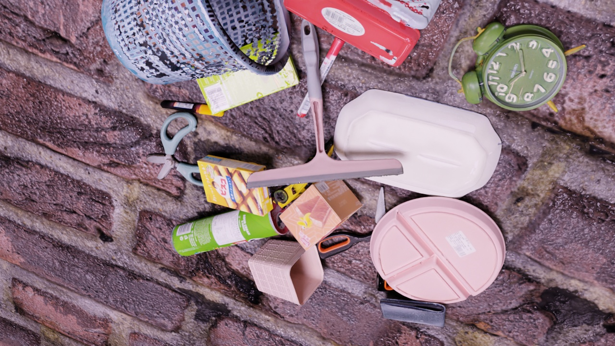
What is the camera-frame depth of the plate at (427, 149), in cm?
71.0
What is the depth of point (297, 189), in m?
0.741
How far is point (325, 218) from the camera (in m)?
0.723
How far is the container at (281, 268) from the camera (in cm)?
84.6
